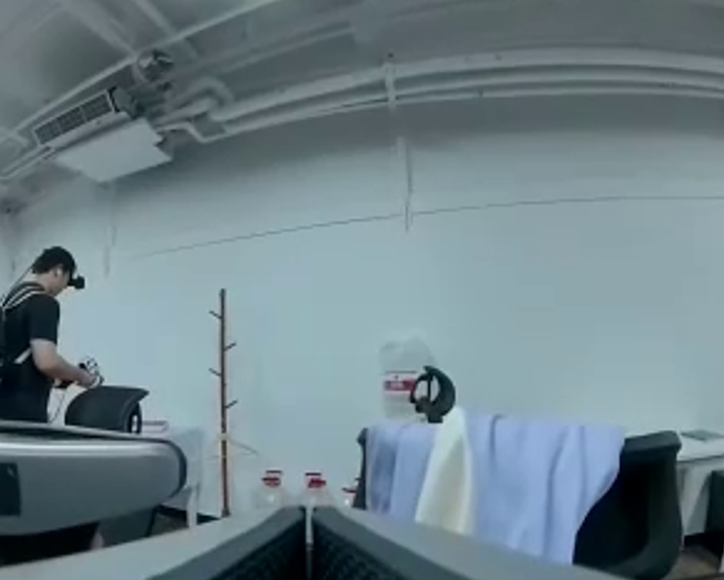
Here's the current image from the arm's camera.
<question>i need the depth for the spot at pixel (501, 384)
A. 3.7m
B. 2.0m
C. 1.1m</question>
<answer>B</answer>
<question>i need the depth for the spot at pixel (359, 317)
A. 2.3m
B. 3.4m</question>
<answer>A</answer>
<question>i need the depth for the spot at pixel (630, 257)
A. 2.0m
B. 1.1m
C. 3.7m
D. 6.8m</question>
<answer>A</answer>
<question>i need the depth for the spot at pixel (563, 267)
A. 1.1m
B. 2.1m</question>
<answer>B</answer>
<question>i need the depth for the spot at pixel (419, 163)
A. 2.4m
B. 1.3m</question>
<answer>A</answer>
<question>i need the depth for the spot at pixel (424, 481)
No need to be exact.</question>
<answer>0.2m</answer>
